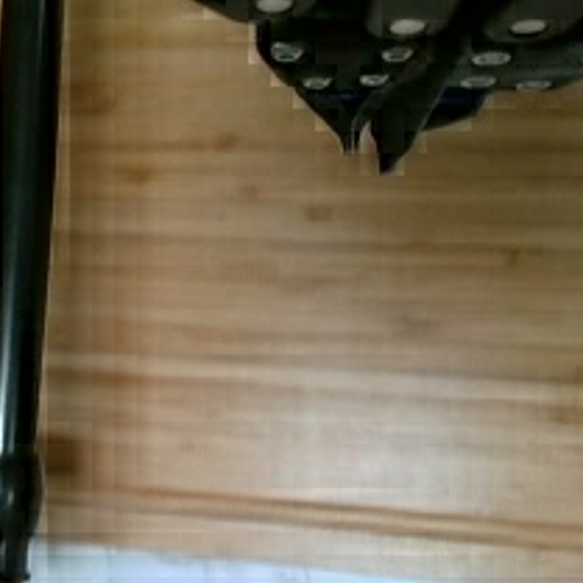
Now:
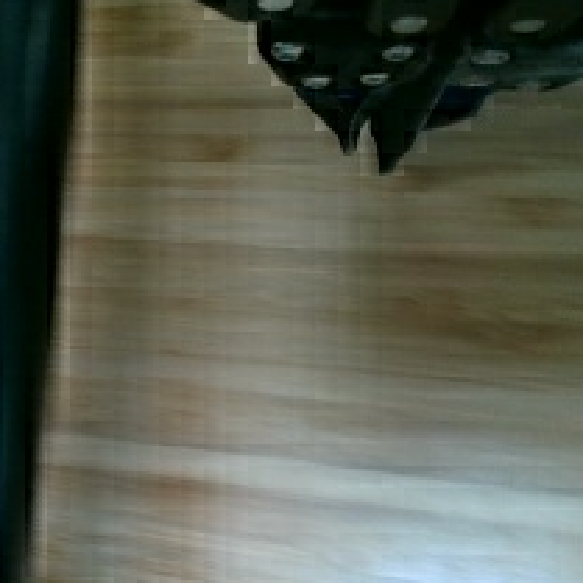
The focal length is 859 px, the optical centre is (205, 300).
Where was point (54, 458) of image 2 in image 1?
[40, 368]
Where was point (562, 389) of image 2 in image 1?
[328, 319]
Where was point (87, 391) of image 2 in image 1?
[59, 327]
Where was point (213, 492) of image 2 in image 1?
[135, 384]
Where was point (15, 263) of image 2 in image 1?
[22, 263]
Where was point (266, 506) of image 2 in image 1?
[165, 390]
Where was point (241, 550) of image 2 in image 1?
[151, 416]
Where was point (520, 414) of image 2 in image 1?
[306, 334]
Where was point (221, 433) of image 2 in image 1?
[139, 350]
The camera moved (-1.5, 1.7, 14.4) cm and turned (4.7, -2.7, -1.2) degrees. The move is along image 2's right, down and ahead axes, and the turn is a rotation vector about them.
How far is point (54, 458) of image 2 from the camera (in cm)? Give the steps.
Same point in image 1: (40, 368)
Lens distortion: small
With the camera's turn undone = (40, 368) rotated by (-4.7, 2.7, 1.2) degrees = (78, 436)
Disparity in x = 78 - 54 = 24 px
Pixels from centre = 78 - 205 = -127 px
Depth = (focal length × move right - pixels from centre × move ahead) / disparity = (859 × (-1.5) - (-127) × 14.4) / 24 = (-1288.5 - (-1828.8)) / 24 = 540.3 / 24 = 22.5 cm
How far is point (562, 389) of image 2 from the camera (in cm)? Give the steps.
Same point in image 1: (328, 319)
Lens distortion: small
With the camera's turn undone = (328, 319) rotated by (-4.7, 2.7, 1.2) degrees = (369, 393)
Disparity in x = 369 - 562 = -193 px
Pixels from centre = 369 - 205 = 164 px
Depth = (focal length × move right - pixels from centre × move ahead) / disparity = (859 × (-1.5) - 164 × 14.4) / (-193) = (-1288.5 - 2361.6) / (-193) = -3650.1 / (-193) = 18.9 cm
